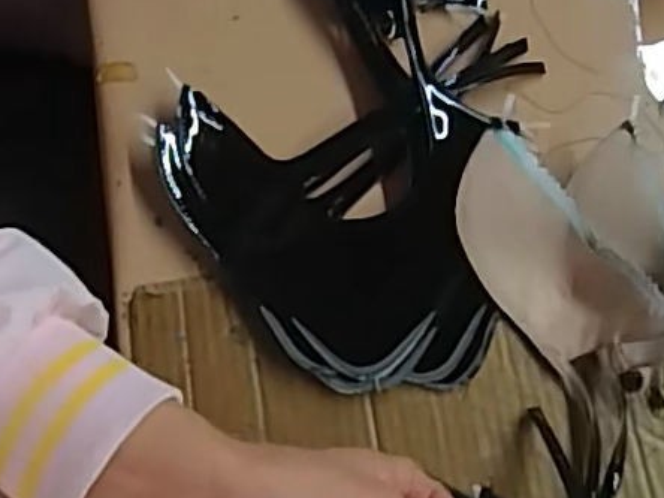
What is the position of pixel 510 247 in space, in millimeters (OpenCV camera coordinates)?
(107, -1, 516)

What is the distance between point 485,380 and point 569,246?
94 mm

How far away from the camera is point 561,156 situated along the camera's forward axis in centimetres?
56.7

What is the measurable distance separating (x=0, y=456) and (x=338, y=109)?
306mm

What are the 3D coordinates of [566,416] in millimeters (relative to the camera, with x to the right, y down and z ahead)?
(141, 101, 519)

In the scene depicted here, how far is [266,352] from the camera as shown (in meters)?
0.530

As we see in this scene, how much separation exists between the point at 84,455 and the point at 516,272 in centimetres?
27.7

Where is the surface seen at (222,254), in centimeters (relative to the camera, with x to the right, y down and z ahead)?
(-6.5, 0.4, 54.8)

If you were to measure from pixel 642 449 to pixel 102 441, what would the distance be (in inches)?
12.24

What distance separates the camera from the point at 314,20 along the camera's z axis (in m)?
0.599

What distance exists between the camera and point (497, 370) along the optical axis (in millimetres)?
519

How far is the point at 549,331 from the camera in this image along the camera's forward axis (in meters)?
0.512

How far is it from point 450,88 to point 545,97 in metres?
0.071

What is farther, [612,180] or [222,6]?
[222,6]

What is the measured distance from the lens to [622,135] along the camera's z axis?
0.510m

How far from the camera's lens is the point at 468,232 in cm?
51.9

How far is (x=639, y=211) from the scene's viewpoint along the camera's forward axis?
0.508m

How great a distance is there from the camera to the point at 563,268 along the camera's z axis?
20.18 inches

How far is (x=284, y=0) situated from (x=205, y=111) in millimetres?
107
